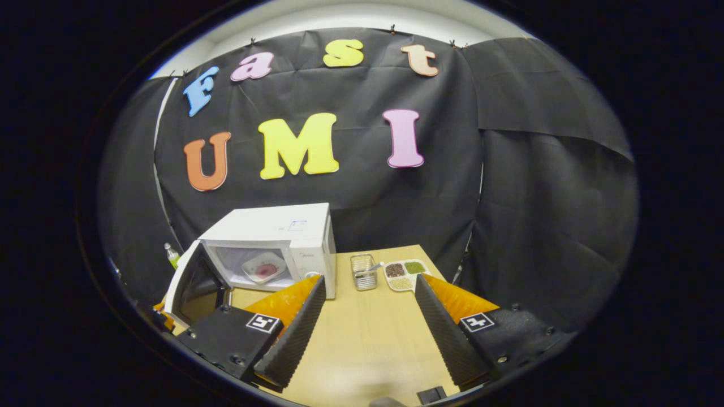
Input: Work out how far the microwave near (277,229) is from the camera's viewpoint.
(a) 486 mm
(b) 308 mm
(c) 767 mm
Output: a
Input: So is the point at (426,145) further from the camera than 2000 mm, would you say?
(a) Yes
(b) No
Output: b
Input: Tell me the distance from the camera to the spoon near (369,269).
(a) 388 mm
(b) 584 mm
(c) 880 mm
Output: b
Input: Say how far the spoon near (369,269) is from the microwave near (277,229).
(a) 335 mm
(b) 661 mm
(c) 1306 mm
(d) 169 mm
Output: a
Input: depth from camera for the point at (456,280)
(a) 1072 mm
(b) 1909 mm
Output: a
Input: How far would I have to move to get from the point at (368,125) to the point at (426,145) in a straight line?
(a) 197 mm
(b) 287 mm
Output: b
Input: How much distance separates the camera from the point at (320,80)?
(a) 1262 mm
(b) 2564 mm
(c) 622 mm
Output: c
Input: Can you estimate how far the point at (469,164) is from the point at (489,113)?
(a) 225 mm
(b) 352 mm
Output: b
